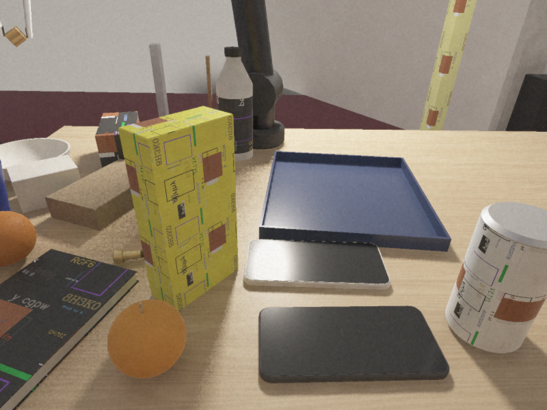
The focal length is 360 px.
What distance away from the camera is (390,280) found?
39.0 cm

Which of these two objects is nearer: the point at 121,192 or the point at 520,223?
the point at 520,223

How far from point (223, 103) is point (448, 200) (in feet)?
1.32

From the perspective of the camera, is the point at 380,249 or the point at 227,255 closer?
the point at 227,255

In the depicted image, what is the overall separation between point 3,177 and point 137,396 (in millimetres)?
337

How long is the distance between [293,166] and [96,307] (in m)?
0.41

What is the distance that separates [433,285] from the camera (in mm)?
395

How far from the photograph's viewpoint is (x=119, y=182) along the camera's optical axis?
0.52 metres

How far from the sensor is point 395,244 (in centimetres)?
45.0

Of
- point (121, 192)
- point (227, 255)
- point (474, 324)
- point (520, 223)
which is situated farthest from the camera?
point (121, 192)

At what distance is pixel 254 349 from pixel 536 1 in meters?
2.81

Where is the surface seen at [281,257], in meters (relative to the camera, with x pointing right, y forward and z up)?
(0.009, 0.419, -0.061)

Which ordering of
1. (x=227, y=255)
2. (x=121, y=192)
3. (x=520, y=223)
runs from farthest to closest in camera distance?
(x=121, y=192) → (x=227, y=255) → (x=520, y=223)

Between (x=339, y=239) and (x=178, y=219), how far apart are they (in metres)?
0.22

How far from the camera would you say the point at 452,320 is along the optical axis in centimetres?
33.5

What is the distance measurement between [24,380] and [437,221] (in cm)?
46.8

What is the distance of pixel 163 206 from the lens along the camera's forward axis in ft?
0.97

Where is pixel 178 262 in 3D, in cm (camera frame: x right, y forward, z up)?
(-8.7, 33.1, -5.3)

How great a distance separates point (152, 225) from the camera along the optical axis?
310 millimetres

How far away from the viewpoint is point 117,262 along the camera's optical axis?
409 millimetres

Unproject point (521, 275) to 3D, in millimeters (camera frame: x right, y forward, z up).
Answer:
(188, 274, -54)

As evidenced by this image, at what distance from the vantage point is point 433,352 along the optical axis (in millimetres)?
310

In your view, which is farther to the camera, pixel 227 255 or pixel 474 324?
pixel 227 255
